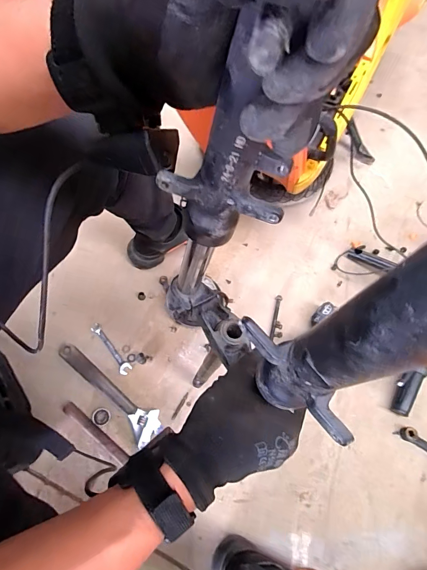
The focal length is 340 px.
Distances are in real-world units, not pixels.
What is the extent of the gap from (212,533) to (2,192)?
640 millimetres

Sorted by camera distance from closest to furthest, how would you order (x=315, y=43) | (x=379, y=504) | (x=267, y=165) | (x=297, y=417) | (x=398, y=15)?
(x=315, y=43)
(x=267, y=165)
(x=297, y=417)
(x=379, y=504)
(x=398, y=15)

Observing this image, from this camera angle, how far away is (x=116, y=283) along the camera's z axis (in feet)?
2.571

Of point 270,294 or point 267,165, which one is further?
point 270,294

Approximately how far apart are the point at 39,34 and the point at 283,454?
33.1 cm

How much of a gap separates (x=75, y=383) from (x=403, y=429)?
2.317ft

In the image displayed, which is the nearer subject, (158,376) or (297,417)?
(297,417)

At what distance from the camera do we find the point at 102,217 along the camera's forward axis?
32.54 inches

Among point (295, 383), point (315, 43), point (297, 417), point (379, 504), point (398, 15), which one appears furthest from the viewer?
point (398, 15)

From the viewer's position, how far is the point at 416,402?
30.07 inches

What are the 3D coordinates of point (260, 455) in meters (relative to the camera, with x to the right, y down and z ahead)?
(0.035, 0.130, 0.250)

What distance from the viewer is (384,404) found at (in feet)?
2.461

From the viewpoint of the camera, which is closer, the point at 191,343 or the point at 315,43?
the point at 315,43

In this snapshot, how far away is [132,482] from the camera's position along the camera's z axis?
0.230 m

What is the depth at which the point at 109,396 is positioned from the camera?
0.668m

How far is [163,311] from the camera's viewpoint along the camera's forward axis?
0.769m

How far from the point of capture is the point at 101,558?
0.646ft

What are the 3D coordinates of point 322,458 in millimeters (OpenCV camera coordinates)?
(221, 356, 674)

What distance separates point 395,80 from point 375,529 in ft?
4.750

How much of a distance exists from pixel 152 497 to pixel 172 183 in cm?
21.1

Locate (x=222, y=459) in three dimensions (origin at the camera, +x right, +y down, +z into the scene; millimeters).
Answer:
(6, 126, 234)

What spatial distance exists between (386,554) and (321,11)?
839mm

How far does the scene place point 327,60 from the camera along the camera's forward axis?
143 mm
